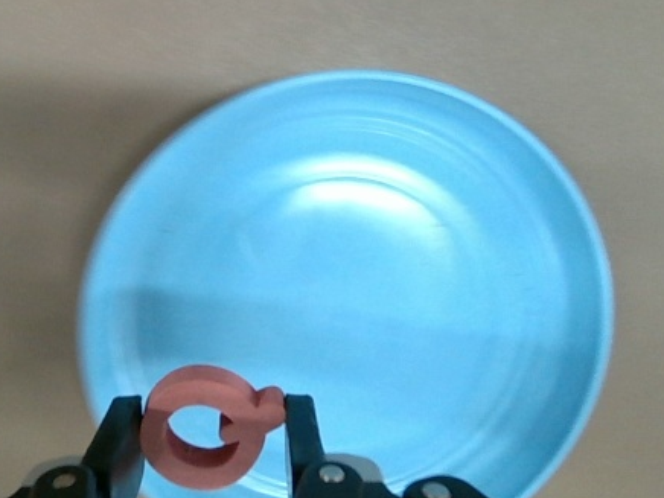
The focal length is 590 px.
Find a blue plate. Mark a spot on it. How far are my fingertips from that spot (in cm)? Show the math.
Where the fingertips would meet: pixel (211, 427), depth: about 16.4 cm
Blue plate: pixel (357, 239), depth: about 23.3 cm
Ahead = object depth - fingertip depth = 23.3 - 16.4 = 6.9 cm
Right of the fingertips: about 5.3 cm
Down from the fingertips: about -4.9 cm
Straight-line distance = sqrt(ahead^2 + right^2 + down^2) = sqrt(6.9^2 + 5.3^2 + (-4.9)^2) = 10.0 cm
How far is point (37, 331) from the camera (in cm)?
23.8
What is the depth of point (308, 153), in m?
0.223
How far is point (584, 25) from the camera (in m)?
0.224
